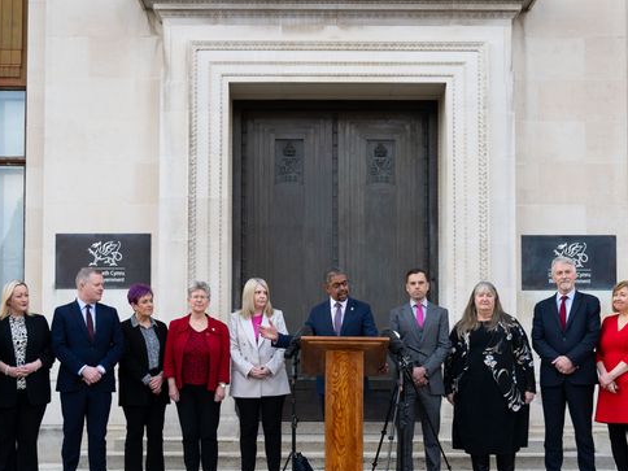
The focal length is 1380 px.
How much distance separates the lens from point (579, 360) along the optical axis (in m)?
11.5

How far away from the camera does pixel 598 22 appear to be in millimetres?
14070

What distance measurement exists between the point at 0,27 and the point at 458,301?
18.3 feet

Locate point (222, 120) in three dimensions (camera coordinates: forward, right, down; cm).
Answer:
(1391, -92, -116)

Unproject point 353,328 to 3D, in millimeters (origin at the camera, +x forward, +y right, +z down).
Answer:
(12443, 357, 844)

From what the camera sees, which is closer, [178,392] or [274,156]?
[178,392]

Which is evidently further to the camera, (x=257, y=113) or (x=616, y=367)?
(x=257, y=113)

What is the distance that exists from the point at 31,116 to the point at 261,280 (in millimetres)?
3802

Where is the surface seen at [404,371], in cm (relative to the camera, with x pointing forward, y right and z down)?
(1124, 74, 111)

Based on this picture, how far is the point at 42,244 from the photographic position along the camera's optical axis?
14287mm

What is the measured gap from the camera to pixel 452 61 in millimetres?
13919

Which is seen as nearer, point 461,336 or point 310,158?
point 461,336

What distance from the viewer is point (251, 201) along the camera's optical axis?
1461cm

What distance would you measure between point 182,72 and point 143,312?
3.04m

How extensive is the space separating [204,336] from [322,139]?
3.65m

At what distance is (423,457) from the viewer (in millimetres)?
12823

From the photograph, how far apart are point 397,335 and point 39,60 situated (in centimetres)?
537

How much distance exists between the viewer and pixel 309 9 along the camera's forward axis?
45.8 feet

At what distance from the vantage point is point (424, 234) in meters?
14.6

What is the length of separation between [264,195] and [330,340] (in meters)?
4.10

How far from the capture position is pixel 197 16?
1393 cm
